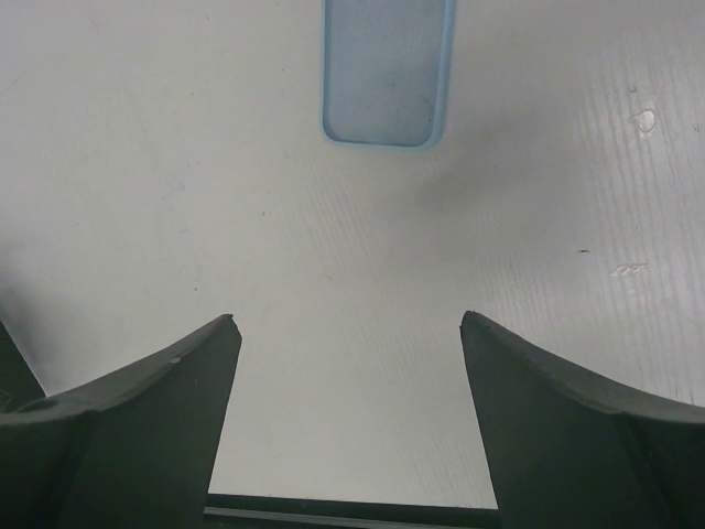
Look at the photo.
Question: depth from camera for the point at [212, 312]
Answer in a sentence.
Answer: That's 14.6 in.

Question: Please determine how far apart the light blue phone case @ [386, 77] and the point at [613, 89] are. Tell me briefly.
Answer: Just about 4.7 in.

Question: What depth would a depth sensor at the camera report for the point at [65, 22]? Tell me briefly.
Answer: Estimated at 13.4 in.

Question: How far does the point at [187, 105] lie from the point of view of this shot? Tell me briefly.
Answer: Approximately 12.4 in.

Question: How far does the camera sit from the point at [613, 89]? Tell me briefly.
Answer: Roughly 8.3 in from the viewpoint.

